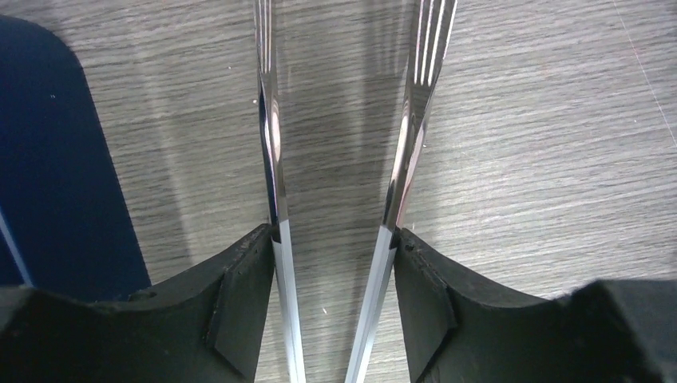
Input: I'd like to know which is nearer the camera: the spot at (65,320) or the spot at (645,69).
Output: The spot at (65,320)
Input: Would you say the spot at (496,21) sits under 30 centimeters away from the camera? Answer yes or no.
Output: Yes
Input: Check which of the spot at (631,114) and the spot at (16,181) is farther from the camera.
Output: The spot at (631,114)
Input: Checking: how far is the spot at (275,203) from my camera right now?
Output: 14.7 centimeters
